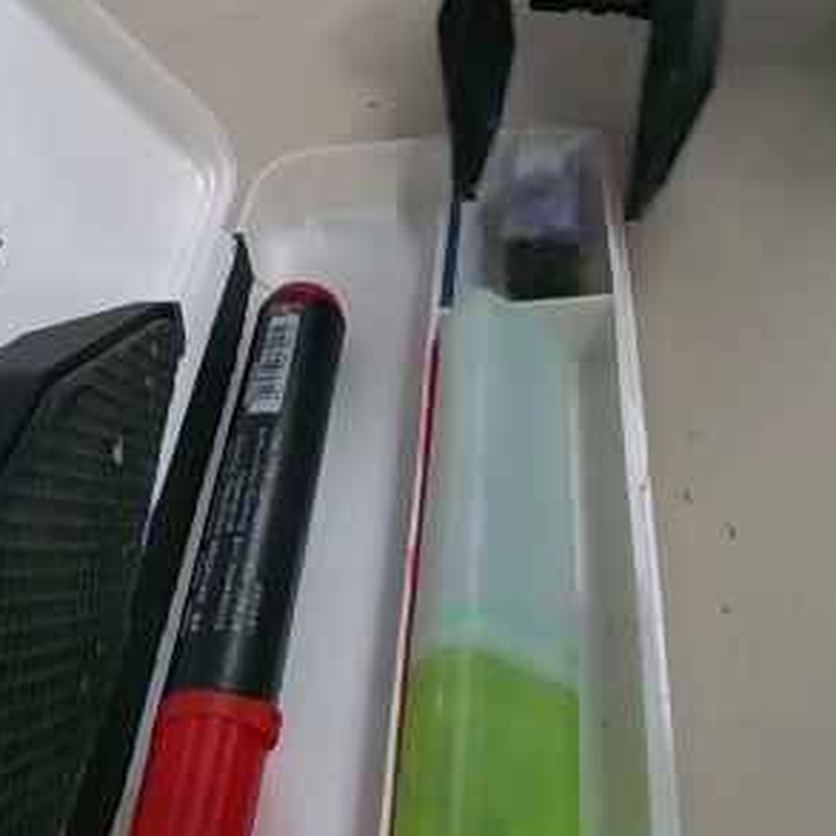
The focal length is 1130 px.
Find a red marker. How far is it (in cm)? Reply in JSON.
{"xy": [218, 714], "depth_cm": 17.2}
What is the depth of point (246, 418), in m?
0.218
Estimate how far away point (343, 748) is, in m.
0.184
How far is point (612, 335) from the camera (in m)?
0.230
